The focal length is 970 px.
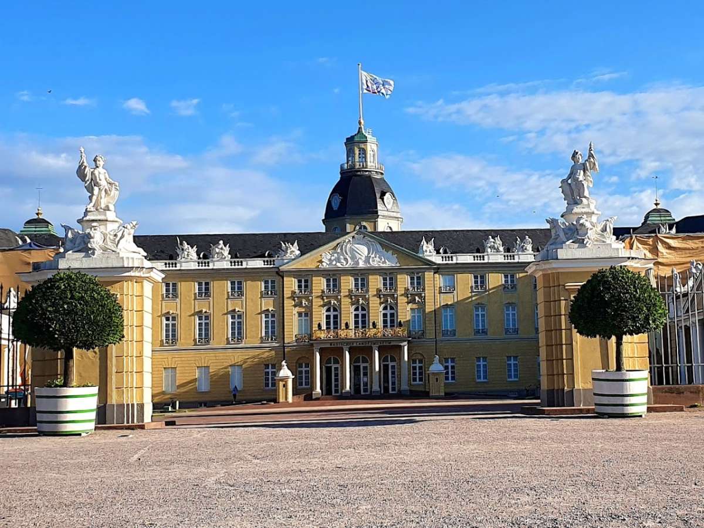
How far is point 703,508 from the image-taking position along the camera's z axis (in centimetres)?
905

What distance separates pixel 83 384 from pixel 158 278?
3.21 m

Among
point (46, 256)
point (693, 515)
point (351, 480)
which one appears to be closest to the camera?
point (693, 515)

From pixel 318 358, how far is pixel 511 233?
50.4ft

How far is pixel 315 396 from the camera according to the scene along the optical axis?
55969 millimetres

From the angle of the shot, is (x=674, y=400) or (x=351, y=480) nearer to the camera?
(x=351, y=480)

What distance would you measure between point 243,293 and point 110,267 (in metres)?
37.0

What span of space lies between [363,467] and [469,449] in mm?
2630

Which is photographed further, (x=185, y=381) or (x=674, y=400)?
(x=185, y=381)

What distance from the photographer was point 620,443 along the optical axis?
1505 centimetres

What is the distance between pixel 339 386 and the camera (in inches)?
2309

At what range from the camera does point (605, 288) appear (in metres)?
20.9

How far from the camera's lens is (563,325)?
22969mm

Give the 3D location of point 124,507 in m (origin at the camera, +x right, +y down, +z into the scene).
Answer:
(-2.37, 2.53, 10.06)

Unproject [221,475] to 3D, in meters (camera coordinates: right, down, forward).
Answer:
(-1.68, 2.72, 12.48)

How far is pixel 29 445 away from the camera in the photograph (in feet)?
58.6

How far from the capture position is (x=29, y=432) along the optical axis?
68.1 feet

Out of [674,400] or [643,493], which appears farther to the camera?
[674,400]

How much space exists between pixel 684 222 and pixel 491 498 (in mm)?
70133

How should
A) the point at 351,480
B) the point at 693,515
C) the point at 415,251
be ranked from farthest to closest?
1. the point at 415,251
2. the point at 351,480
3. the point at 693,515

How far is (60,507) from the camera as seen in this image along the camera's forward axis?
10133 millimetres

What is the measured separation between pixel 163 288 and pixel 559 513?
51.9m

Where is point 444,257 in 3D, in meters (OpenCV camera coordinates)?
(5.74, -0.38, 59.78)
